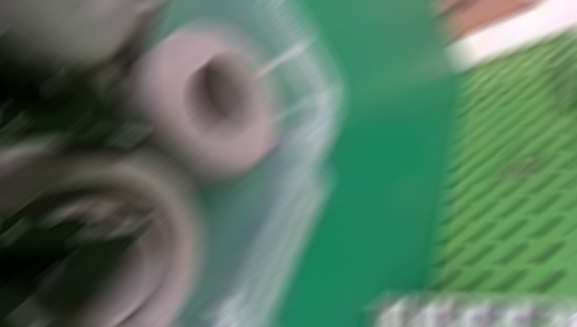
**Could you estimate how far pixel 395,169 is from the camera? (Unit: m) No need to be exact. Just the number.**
0.63

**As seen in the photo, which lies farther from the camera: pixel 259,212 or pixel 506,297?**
pixel 506,297

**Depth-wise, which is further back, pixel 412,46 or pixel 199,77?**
pixel 412,46

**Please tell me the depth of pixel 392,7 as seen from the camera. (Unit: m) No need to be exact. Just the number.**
0.77

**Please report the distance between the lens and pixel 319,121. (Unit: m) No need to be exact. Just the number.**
0.26

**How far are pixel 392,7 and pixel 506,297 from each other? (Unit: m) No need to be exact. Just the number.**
0.58

